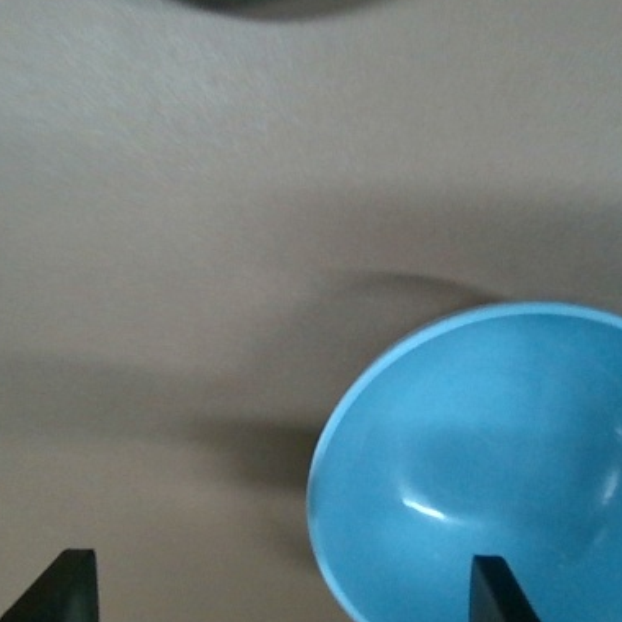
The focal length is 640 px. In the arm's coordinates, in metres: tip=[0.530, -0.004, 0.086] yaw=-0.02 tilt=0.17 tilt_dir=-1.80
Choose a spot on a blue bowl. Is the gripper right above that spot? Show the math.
Blue bowl: pixel (527, 480)
Spot straight below the gripper: (307, 441)
Error right in the picture ≈ 0.087 m
Error up in the picture ≈ -0.015 m
Picture right, in the arm's axes = (cos(yaw), sin(yaw)) = (cos(-0.02), sin(-0.02)) = (1.000, -0.020)
Picture up, in the arm's axes = (-sin(yaw), cos(yaw)) = (0.020, 1.000)
Move = error right × picture right + error up × picture up = 0.087 × (1.000, -0.020) + (-0.015) × (0.020, 1.000) = (0.087, -0.017) m
New position = tip + move = (0.530, -0.004) + (0.087, -0.017) = (0.617, -0.021) m
Length of the move = √(0.087² + (-0.017)²) = 0.089 m
Lined up (within 0.02 m)? 0.089 ≥ 0.02, so no
